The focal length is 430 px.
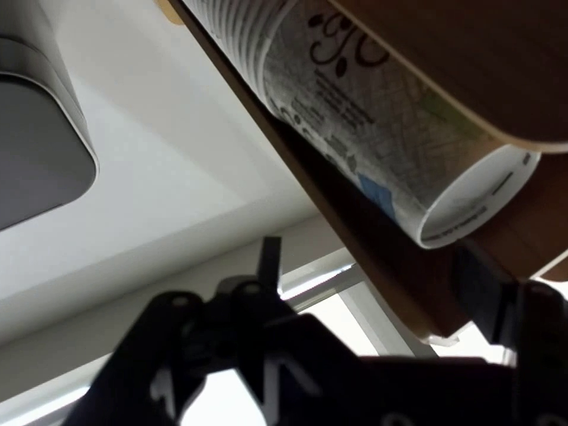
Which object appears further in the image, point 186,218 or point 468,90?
point 186,218

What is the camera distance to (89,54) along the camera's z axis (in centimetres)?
50.4

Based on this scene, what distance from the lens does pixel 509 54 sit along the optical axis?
0.408 ft

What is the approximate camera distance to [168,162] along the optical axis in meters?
0.674

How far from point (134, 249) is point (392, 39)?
2.336ft

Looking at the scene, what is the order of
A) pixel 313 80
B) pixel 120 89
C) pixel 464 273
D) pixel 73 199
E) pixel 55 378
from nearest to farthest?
pixel 464 273
pixel 313 80
pixel 73 199
pixel 120 89
pixel 55 378

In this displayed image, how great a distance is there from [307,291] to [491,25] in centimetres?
83.6

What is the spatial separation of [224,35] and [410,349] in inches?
31.38

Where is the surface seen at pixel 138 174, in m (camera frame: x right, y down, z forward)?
(-0.221, -0.058, 0.661)

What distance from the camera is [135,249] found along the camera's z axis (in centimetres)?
78.0

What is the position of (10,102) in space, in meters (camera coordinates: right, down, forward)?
(-0.174, -0.071, 0.279)

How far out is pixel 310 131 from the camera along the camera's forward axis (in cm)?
20.9

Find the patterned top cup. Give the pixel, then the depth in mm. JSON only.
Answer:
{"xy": [361, 112], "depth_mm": 178}

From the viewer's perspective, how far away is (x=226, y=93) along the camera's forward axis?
0.631 meters

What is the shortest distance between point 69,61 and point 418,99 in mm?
466

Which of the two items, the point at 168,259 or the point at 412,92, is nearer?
the point at 412,92

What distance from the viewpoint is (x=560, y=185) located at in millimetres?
202

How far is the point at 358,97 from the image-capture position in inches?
7.09
